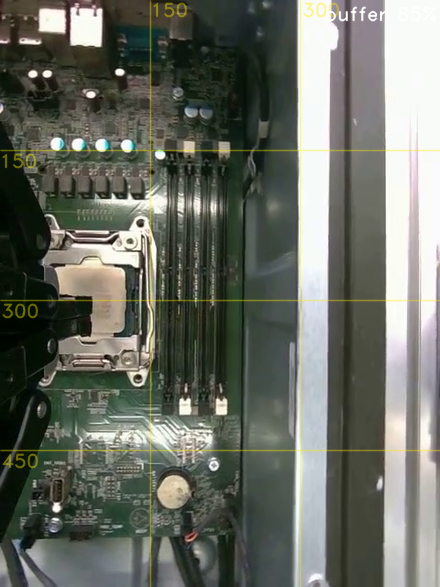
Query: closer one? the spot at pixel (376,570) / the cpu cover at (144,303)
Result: spot at pixel (376,570)
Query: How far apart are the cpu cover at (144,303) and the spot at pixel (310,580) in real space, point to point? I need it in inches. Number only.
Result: 7
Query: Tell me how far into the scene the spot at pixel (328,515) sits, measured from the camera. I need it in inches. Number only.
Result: 3
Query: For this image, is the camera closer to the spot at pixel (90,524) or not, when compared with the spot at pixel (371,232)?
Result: no
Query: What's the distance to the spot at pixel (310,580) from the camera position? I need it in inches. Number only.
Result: 3
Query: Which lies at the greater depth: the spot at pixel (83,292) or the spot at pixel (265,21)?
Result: spot at pixel (83,292)
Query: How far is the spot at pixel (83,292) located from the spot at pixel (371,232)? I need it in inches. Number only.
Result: 7
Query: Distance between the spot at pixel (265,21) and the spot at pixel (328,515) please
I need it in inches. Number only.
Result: 8
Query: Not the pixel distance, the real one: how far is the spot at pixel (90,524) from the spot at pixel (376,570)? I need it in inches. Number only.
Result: 8
